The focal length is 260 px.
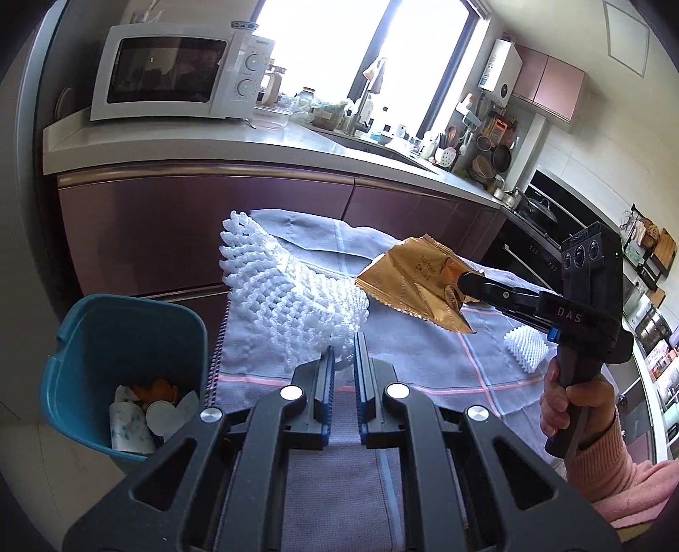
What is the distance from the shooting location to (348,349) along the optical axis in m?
0.109

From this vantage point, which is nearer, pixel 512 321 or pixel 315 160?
pixel 512 321

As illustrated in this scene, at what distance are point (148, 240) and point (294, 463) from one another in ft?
1.677

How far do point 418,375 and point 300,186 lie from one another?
0.480m

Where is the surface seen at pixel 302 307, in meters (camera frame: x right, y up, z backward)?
(-0.018, -0.015, -0.119)

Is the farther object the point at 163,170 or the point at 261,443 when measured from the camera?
the point at 163,170

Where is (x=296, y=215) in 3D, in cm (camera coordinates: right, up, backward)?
(-7.2, 9.1, -39.8)

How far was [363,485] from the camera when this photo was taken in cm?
14.3

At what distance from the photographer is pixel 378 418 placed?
0.066 metres

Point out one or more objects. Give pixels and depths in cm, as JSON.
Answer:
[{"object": "pale stone desk", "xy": [297, 142], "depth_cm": 55.3}]

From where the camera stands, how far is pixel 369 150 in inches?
46.02

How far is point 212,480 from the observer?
0.041 metres

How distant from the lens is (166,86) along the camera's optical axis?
380 millimetres

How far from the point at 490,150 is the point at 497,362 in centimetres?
208.2

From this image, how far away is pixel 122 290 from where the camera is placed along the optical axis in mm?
455

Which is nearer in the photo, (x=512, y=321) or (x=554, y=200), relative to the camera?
(x=512, y=321)

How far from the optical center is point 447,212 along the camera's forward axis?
1.083 meters

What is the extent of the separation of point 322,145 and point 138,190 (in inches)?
18.35
